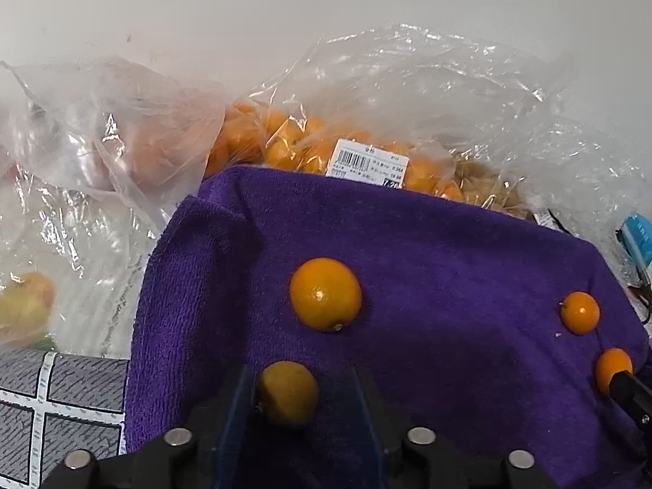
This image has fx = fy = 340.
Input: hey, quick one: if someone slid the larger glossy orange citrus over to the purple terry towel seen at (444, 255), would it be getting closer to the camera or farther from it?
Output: Farther.
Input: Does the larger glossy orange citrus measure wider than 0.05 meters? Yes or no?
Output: No.
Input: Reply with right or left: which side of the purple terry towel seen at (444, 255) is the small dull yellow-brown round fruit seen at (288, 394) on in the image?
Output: Left.
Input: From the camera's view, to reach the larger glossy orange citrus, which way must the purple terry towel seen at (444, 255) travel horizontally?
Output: Left.
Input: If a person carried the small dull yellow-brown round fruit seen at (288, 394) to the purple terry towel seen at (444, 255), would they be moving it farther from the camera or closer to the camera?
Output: Farther.
